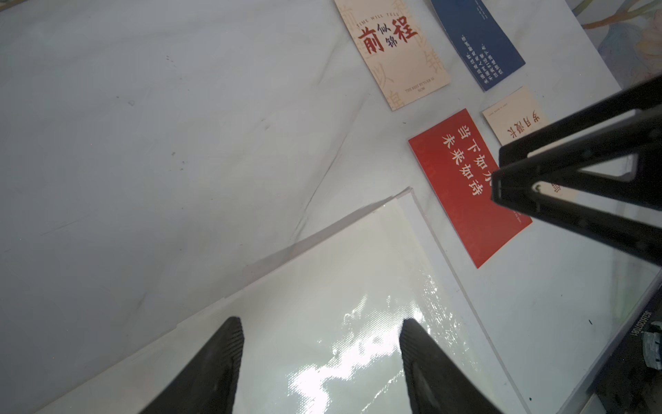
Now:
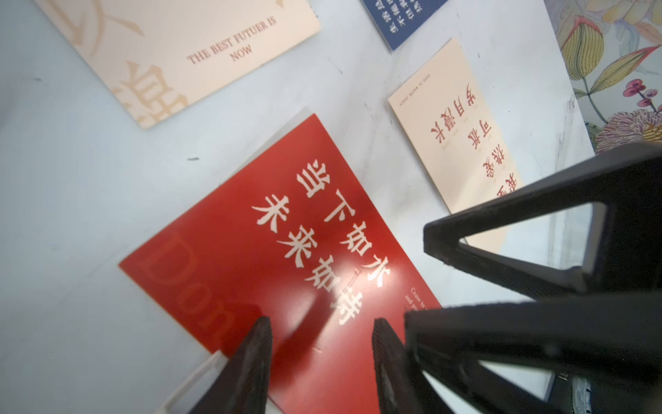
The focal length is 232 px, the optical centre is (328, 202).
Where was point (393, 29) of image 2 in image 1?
[486, 82]
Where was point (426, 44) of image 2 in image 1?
[505, 89]
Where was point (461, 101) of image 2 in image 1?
[529, 119]
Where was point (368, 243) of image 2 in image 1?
[470, 174]
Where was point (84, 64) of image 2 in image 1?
[379, 91]
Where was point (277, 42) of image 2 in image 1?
[433, 86]
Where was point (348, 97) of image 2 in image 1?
[462, 109]
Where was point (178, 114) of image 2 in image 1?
[401, 108]
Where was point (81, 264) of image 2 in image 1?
[375, 146]
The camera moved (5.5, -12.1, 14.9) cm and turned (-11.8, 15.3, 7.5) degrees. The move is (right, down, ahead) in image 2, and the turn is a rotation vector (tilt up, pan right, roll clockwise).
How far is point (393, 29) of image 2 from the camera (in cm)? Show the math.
In image 1: (486, 82)
Lens distortion: small, but non-square pixels can throw off triangulation
Estimated depth ≈ 14.5 cm
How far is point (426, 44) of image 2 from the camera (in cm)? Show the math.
In image 1: (505, 89)
Lens distortion: small, but non-square pixels can throw off triangulation
Estimated depth ≈ 16.0 cm
